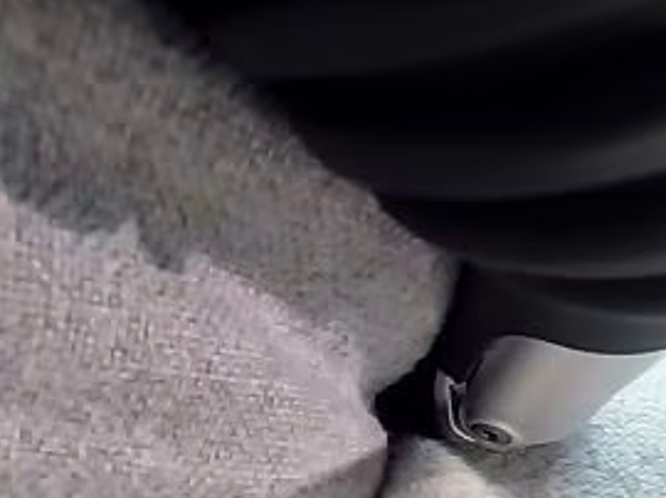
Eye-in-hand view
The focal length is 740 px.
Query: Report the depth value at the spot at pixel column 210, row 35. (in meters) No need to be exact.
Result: 0.07 m
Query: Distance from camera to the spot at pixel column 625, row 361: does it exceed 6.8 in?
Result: No
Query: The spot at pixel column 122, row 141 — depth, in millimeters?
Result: 71 mm
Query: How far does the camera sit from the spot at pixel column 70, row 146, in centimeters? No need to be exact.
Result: 7 cm
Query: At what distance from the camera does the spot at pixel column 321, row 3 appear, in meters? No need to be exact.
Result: 0.07 m
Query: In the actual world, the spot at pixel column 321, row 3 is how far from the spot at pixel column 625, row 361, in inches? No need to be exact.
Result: 2 in
